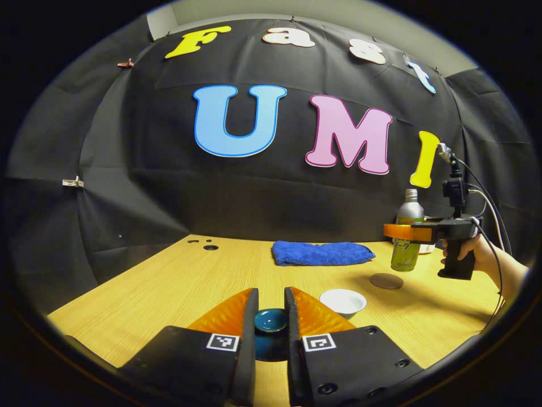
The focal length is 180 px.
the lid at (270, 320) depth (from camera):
91 mm
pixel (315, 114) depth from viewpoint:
581 mm
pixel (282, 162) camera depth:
627 mm
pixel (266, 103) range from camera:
557 mm
